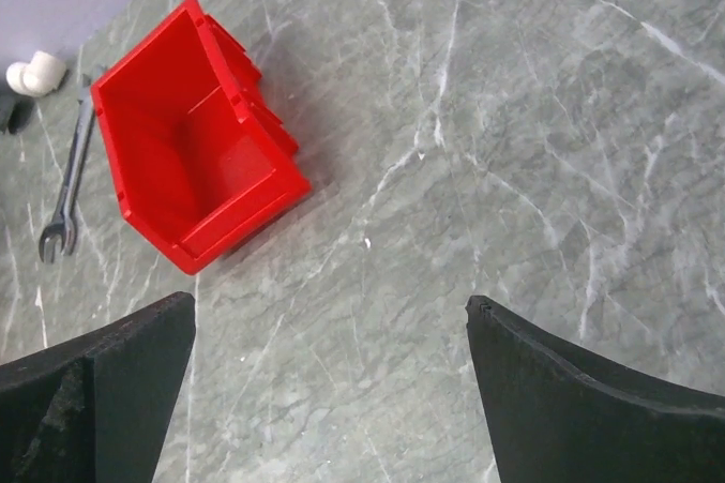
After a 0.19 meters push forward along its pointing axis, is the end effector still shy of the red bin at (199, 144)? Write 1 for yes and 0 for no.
1
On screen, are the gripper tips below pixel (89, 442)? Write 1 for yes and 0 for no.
0
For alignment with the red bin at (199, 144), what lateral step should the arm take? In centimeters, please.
12.9 centimeters to the left
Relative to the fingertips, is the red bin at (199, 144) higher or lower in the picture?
higher
